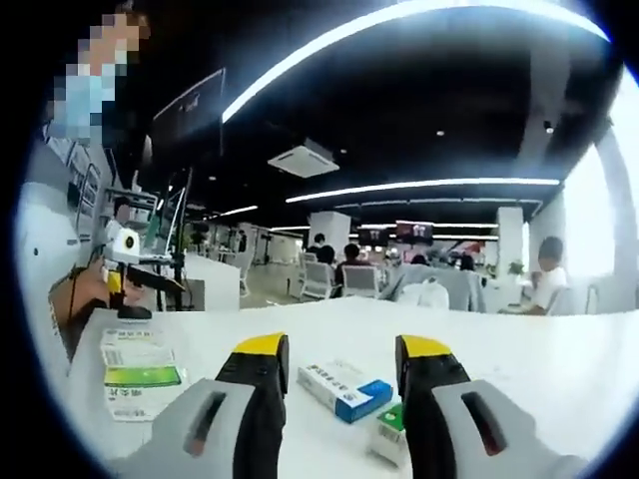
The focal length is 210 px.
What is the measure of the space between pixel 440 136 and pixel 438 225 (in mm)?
2873

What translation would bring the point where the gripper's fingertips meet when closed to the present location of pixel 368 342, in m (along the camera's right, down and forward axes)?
(0.059, 0.191, 0.356)

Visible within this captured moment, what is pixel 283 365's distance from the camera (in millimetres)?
85

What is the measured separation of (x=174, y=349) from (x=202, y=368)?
0.286 feet

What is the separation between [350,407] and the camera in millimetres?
193

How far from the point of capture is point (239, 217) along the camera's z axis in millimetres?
4947

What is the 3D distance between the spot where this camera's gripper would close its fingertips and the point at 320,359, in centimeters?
30.4

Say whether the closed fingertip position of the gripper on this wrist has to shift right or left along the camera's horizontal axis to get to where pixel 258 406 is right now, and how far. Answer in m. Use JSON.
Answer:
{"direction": "left", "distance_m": 0.039}

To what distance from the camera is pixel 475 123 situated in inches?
82.48

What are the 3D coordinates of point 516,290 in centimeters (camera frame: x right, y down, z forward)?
(276.2, 74.3, 241.7)

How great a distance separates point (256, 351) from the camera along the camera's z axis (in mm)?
84

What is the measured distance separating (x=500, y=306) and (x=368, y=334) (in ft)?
10.558

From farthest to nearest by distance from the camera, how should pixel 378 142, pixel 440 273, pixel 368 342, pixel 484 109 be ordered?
pixel 378 142
pixel 484 109
pixel 440 273
pixel 368 342

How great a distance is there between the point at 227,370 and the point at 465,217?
5.913 metres

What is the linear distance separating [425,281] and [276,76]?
85.13 inches

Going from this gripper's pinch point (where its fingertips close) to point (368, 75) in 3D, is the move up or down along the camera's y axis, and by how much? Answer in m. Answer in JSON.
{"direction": "up", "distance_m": 1.847}

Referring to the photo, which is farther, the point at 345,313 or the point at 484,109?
the point at 484,109

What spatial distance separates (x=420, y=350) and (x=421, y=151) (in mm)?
3555

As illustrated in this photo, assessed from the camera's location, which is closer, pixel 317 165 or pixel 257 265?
pixel 317 165

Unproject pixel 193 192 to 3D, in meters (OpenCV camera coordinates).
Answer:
(-3.770, -1.319, 4.357)

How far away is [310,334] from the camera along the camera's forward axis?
508mm

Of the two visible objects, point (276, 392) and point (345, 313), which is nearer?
point (276, 392)

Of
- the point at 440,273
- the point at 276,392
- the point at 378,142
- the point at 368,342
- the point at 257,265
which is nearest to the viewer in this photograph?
the point at 276,392

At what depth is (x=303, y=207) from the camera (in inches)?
198.23

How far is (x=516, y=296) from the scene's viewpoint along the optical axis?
240.1cm

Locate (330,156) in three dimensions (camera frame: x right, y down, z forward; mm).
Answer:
(-160, -1471, 3358)

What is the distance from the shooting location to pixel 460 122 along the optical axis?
2.167m
